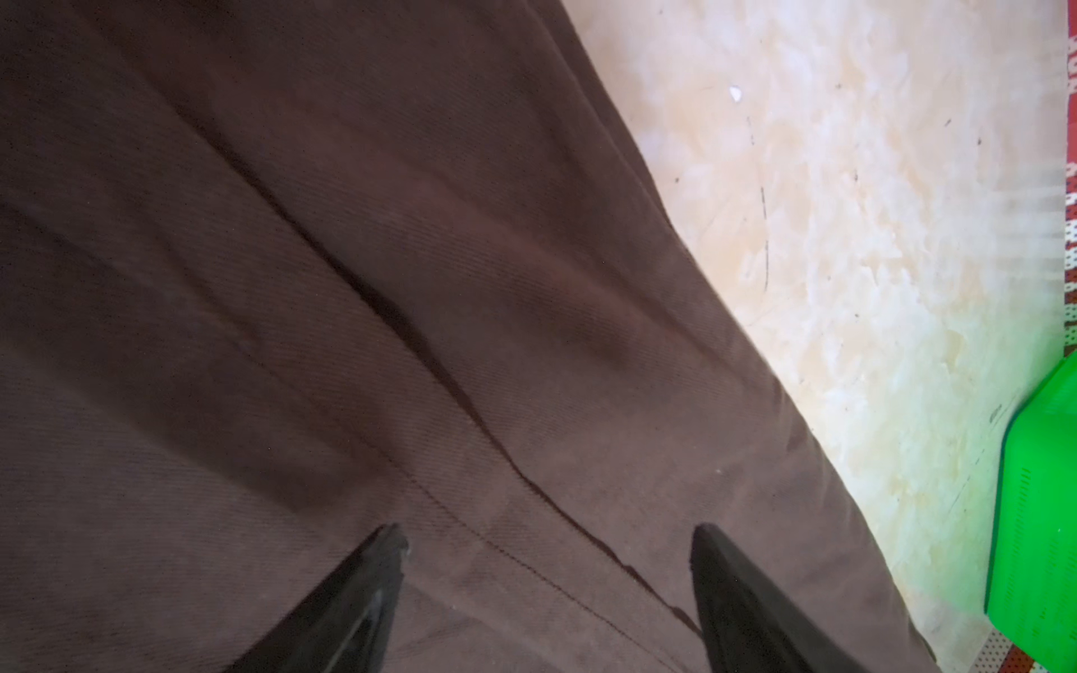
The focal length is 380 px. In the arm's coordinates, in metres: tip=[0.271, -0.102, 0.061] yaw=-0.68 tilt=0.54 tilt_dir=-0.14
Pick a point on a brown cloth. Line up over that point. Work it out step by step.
Brown cloth: at (360, 304)
Going straight down, the gripper lands at: (483, 455)
Error right in the picture ≈ -0.036 m
Error up in the picture ≈ 0.054 m
Picture right, in the arm's axes = (cos(yaw), sin(yaw)) = (cos(-0.68), sin(-0.68)) = (0.778, -0.629)
Picture up, in the arm's axes = (-sin(yaw), cos(yaw)) = (0.629, 0.778)
Move = error right × picture right + error up × picture up = -0.036 × (0.778, -0.629) + 0.054 × (0.629, 0.778) = (0.006, 0.065) m
Target = tip + move = (0.271, -0.102) + (0.006, 0.065) = (0.277, -0.037) m
Distance to move = √(0.006² + 0.065²) = 0.065 m
Lined up before moving (within 0.02 m)? 0.065 ≥ 0.02, so no
